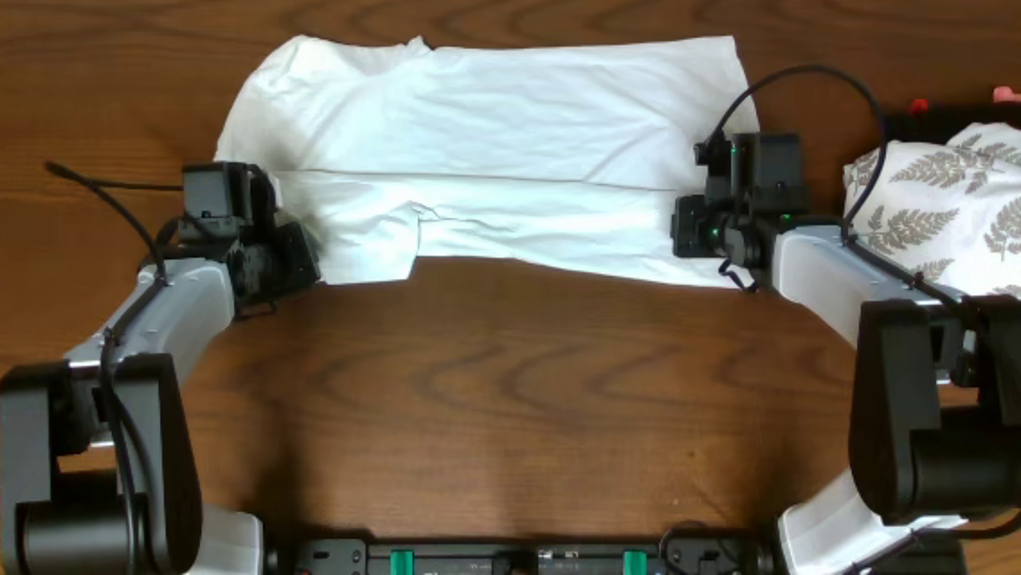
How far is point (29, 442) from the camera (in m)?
0.448
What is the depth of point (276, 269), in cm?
80.4
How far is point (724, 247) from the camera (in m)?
0.819
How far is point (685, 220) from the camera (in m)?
0.857
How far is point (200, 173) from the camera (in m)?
0.713
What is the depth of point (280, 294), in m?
0.835
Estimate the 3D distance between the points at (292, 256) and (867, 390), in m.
0.541
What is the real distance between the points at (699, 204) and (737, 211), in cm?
5.2
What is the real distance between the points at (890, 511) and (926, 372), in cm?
8.2
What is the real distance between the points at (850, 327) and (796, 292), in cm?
8.9
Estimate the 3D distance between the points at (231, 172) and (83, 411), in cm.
30.2
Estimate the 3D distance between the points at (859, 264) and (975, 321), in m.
0.090
